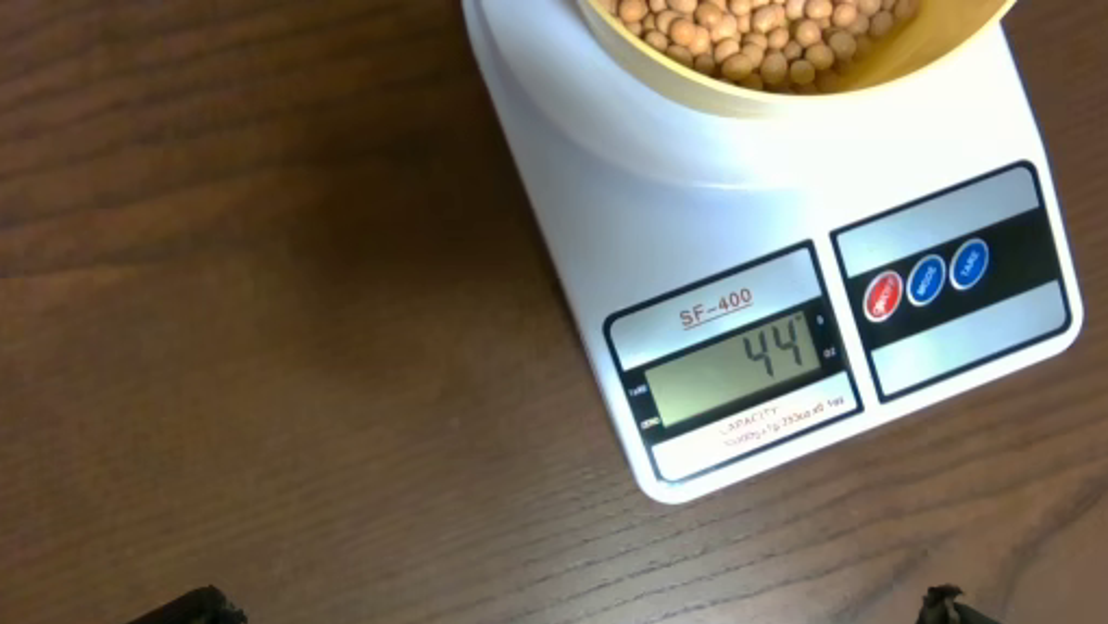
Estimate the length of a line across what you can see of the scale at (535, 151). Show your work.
Actual size ≈ 15.2 cm
Opposite edges: (553, 260), (1023, 84)
Apparent size = √((1023 - 553)² + (260 - 84)²) = 502 px
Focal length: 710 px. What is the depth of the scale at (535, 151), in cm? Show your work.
Distance = focal length · actual size / apparent size = 710 · 15.2 / 502 = 21.5 cm
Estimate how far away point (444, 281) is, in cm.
22.6
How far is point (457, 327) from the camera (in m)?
0.226
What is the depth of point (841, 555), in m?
0.235
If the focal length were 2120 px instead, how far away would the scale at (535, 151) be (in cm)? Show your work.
Distance = focal length · actual size / apparent size = 2120 · 15.2 / 502 = 64.2 cm
